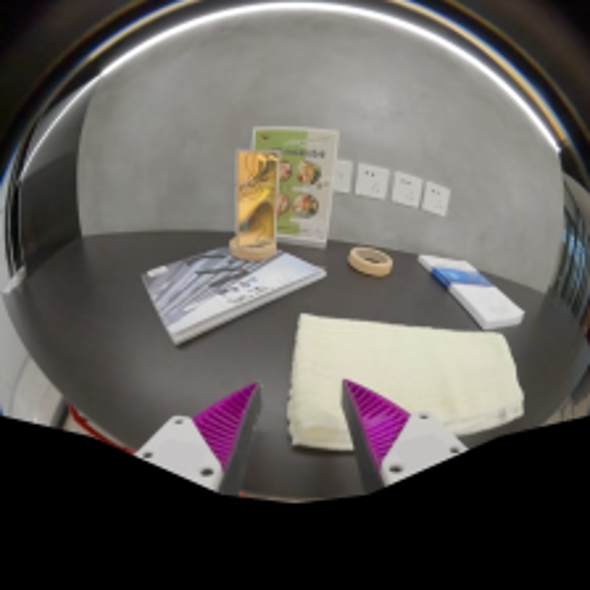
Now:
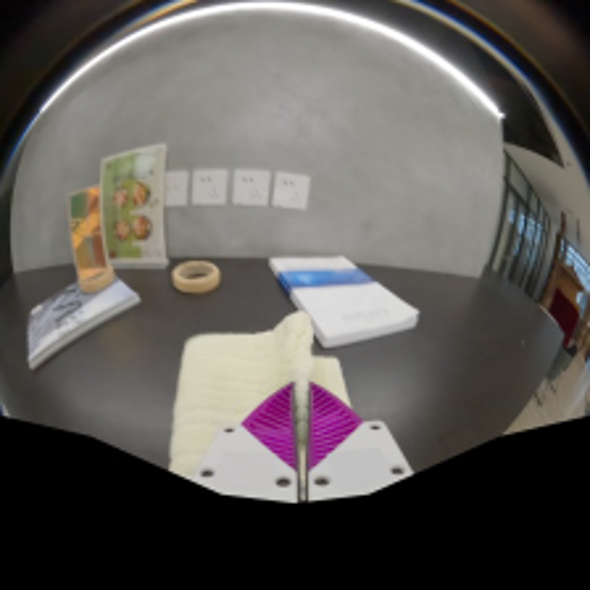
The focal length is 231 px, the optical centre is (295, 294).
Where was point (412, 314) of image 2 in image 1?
[519, 314]
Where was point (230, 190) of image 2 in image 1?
[390, 188]
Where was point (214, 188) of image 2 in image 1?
[376, 183]
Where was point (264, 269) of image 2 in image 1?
[415, 263]
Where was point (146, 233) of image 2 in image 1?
[309, 211]
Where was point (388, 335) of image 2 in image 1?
[509, 326]
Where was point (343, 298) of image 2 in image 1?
[482, 295]
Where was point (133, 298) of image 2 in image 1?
[319, 273]
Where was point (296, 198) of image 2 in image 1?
[439, 206]
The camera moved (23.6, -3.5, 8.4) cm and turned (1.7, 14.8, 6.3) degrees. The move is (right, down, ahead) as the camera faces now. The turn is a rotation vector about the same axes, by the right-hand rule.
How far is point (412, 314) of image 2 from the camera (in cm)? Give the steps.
Same point in image 1: (519, 314)
Lens distortion: too large to triangulate
Estimated depth ≈ 39.8 cm
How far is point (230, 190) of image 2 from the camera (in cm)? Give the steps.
Same point in image 1: (390, 188)
Lens distortion: too large to triangulate
Estimated depth ≈ 51.1 cm
